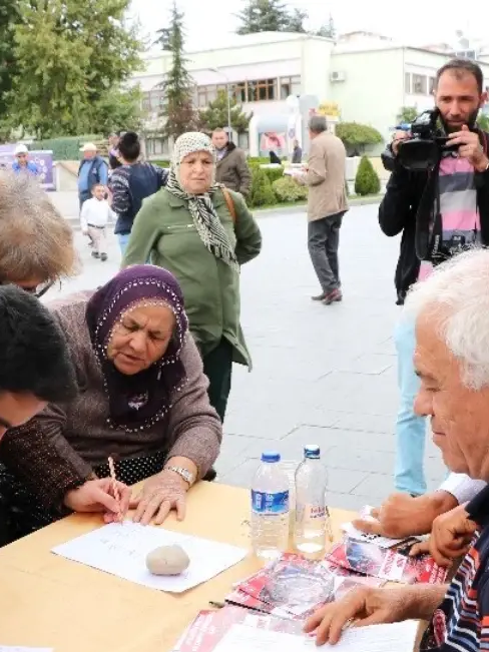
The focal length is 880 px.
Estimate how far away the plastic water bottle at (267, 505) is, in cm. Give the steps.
Edges: (270, 450), (267, 561)
Real size ≈ 25.5 cm
Size in the image = √((270 − 267)² + (561 − 450)²) = 111 px
Depth = focal length × real size / size in the image = 880 × 25.5 / 111 = 202.2 cm
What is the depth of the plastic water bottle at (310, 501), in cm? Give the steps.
Edges: (313, 444), (308, 558)
Real size ≈ 27.0 cm
Size in the image = √((313 − 308)² + (558 − 444)²) = 114 px
Depth = focal length × real size / size in the image = 880 × 27.0 / 114 = 208.4 cm
